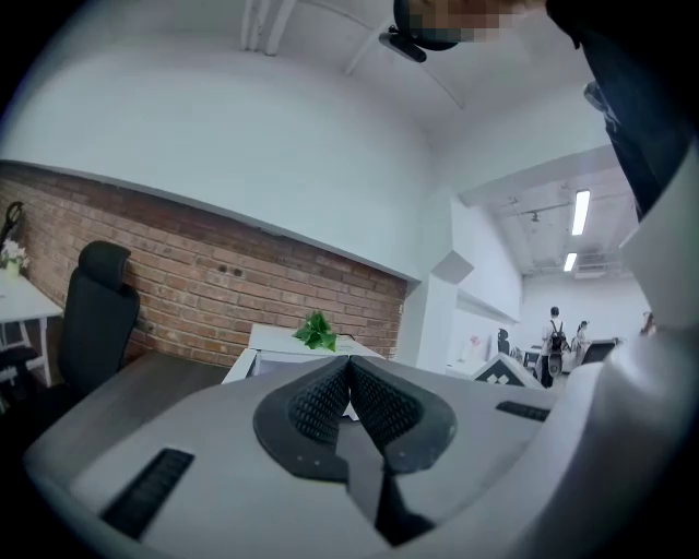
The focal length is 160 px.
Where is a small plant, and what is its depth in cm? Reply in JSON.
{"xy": [316, 329], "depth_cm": 50.3}
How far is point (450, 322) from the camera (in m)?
1.11
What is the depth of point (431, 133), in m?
1.40
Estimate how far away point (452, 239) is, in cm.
91.3
